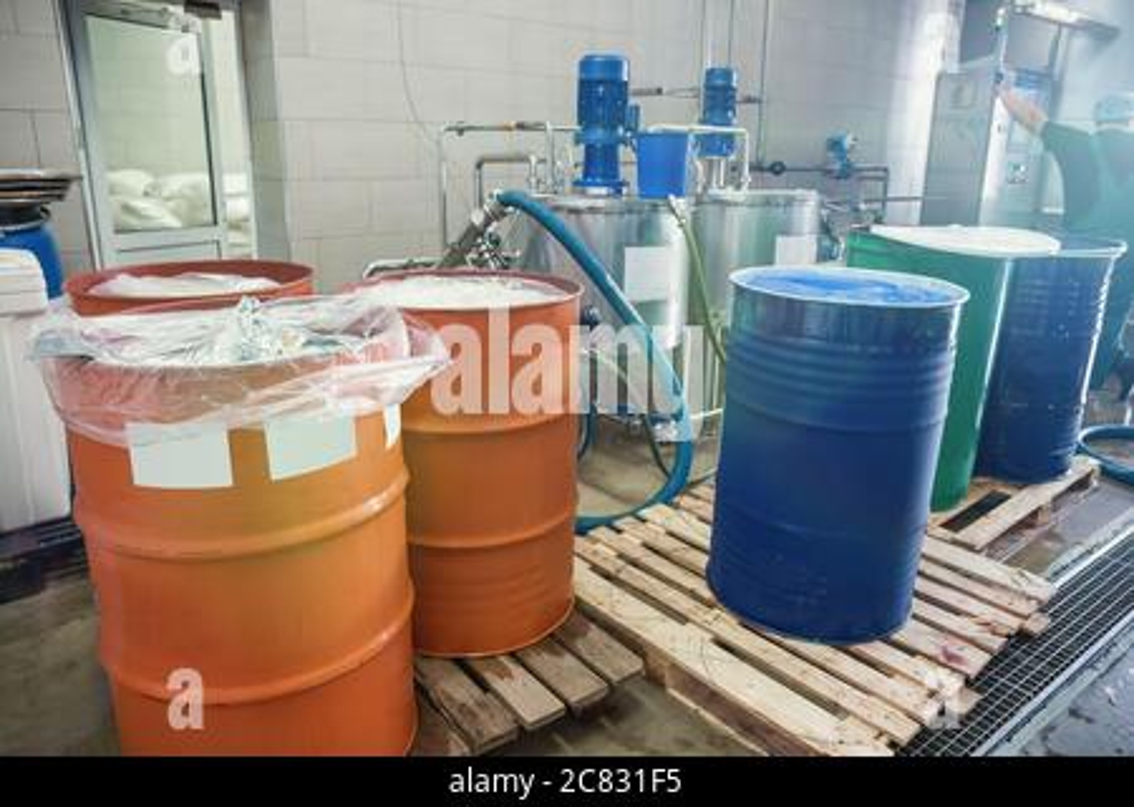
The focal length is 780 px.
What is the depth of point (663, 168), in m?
3.041
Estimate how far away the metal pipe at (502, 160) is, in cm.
350.6
